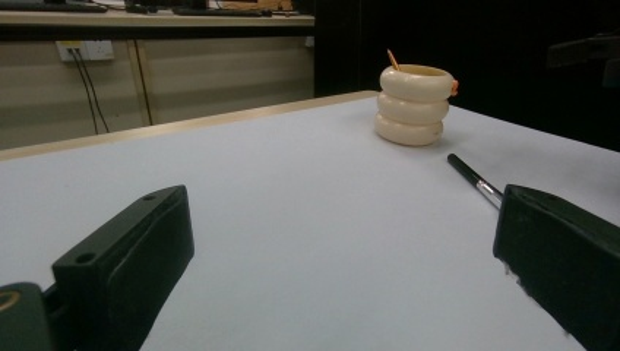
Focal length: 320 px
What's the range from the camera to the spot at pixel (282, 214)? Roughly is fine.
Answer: It's roughly 299 millimeters from the lens.
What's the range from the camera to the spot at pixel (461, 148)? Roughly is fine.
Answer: It's roughly 460 millimeters from the lens.
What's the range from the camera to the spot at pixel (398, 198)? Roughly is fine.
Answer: It's roughly 336 millimeters from the lens.
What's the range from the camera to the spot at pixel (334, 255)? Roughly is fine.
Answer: It's roughly 255 millimeters from the lens.
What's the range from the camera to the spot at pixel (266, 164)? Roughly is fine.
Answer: It's roughly 385 millimeters from the lens.
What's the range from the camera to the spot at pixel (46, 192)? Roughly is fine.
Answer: It's roughly 307 millimeters from the lens.
